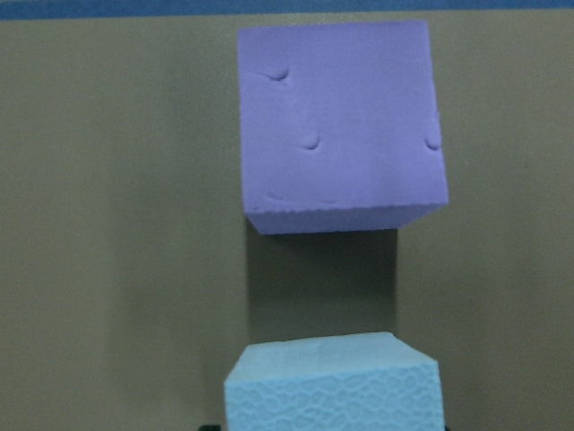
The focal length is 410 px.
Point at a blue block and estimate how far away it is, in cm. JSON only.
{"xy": [363, 382], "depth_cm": 11.0}
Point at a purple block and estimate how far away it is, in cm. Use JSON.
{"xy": [342, 154], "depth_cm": 12.7}
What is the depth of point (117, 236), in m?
0.185
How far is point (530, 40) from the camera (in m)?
0.195
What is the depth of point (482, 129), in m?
0.189
